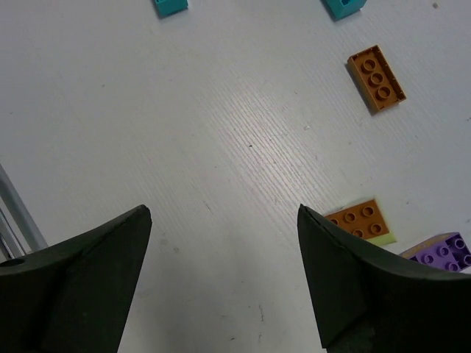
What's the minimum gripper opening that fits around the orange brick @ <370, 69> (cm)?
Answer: 3.5cm
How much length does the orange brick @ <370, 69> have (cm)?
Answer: 6.4cm
